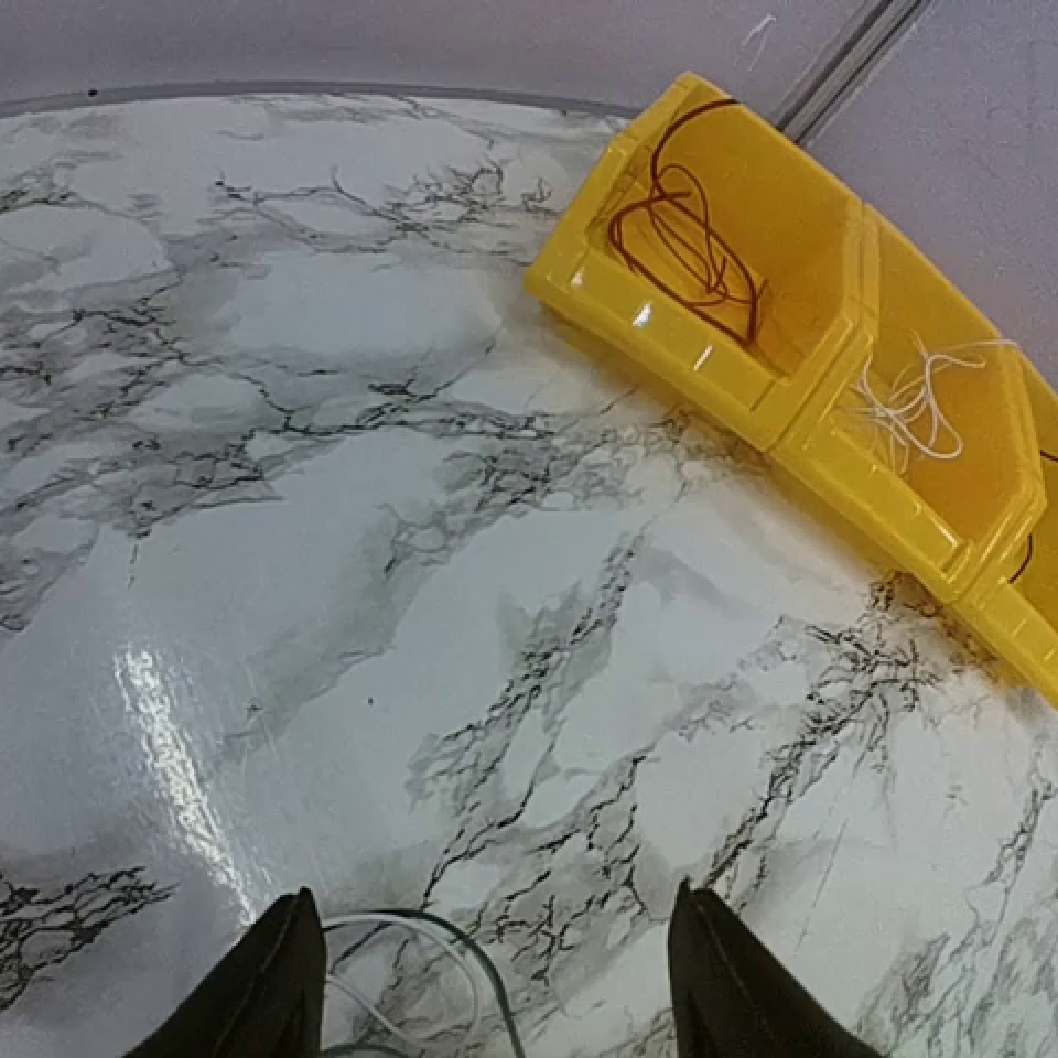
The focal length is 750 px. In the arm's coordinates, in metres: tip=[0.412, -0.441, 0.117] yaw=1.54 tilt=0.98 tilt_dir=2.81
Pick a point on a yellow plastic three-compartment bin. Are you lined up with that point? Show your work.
Yellow plastic three-compartment bin: at (851, 307)
Spot straight below the gripper: (340, 916)
Error right in the picture ≈ 0.170 m
Error up in the picture ≈ 0.213 m
Picture right, in the arm's axes = (cos(yaw), sin(yaw)) = (cos(1.54), sin(1.54)) = (0.031, 1.000)
Picture up, in the arm's axes = (-sin(yaw), cos(yaw)) = (-1.000, 0.031)
Move = error right × picture right + error up × picture up = 0.170 × (0.031, 1.000) + 0.213 × (-1.000, 0.031) = (-0.208, 0.177) m
Target = tip + move = (0.412, -0.441) + (-0.208, 0.177) = (0.204, -0.264) m
Length of the move = √((-0.208)² + 0.177²) = 0.273 m
Lined up (within 0.02 m)? 0.273 ≥ 0.02, so no
